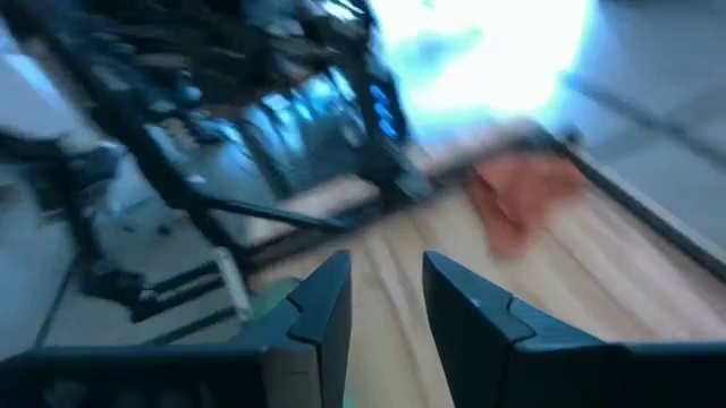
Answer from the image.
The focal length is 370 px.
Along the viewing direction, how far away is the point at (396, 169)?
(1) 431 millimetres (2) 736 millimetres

2

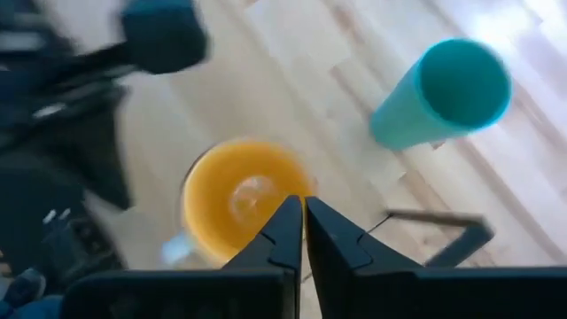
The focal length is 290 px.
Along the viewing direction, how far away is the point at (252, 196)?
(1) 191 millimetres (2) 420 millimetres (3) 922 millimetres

1

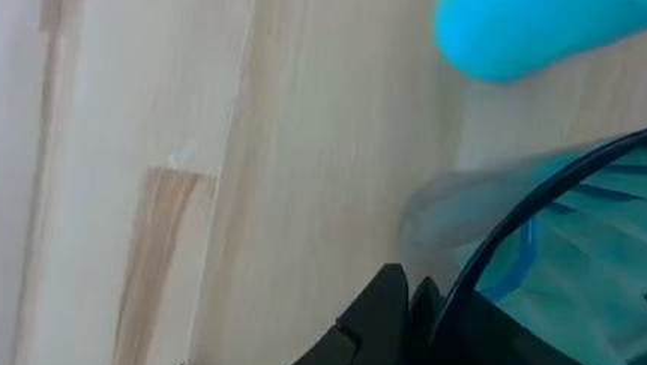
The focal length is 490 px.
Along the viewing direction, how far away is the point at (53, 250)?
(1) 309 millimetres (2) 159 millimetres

1

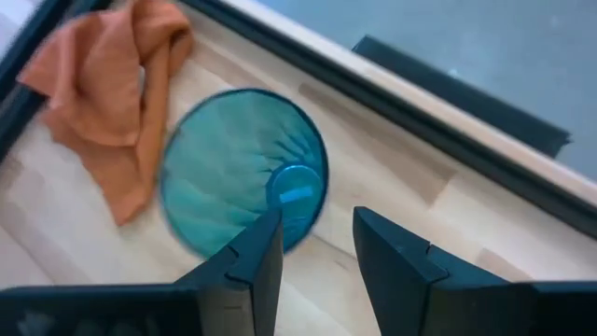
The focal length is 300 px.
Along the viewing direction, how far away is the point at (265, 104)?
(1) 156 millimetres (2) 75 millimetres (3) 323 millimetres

1

